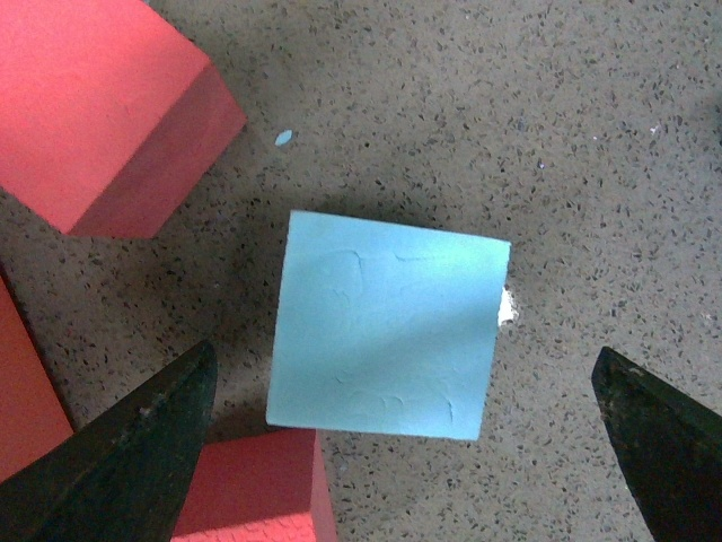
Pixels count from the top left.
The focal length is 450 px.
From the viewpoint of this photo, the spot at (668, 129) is 18.5 cm away.
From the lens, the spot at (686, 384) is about 19.3 cm away.
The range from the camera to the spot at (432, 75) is 17.6 cm.
